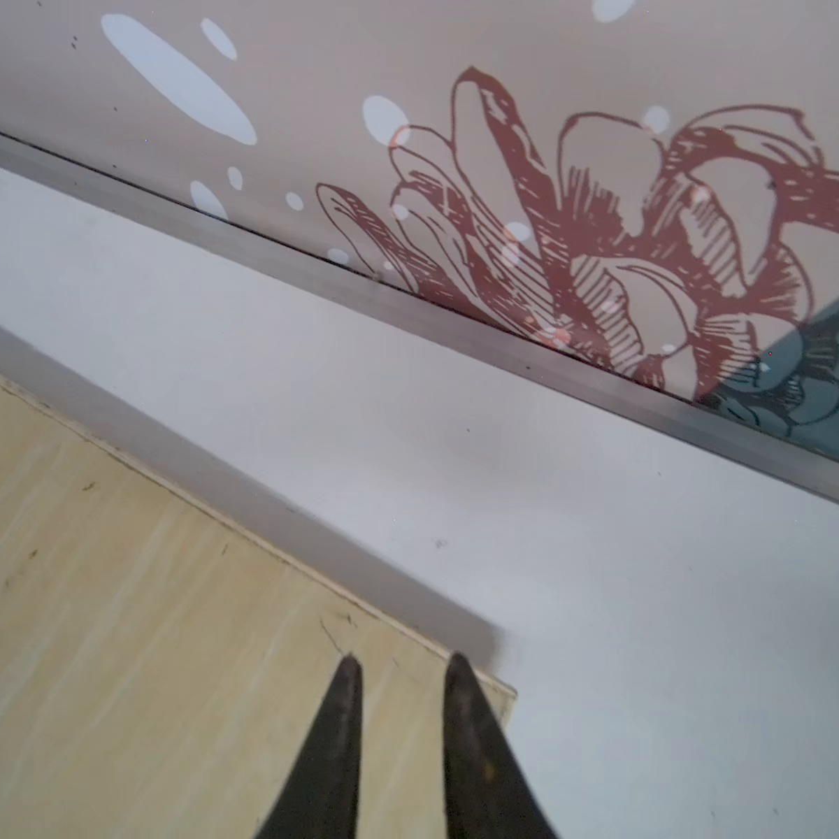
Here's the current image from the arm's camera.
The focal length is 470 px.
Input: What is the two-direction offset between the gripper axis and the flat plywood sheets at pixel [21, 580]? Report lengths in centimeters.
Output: left: 13 cm, down: 4 cm
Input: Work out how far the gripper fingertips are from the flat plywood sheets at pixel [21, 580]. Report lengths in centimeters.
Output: 15 cm
